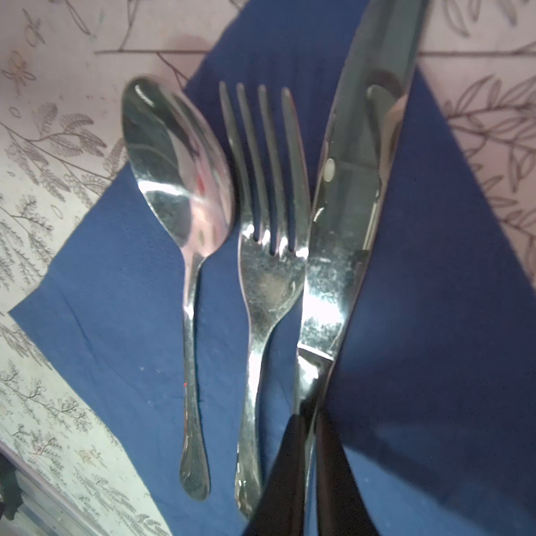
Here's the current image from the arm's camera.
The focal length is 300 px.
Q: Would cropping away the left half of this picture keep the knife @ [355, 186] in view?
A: yes
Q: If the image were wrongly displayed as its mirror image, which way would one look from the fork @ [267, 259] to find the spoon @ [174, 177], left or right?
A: right
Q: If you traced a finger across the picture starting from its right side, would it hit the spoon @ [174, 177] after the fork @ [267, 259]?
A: yes
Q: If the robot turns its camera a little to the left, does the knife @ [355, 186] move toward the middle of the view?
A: no
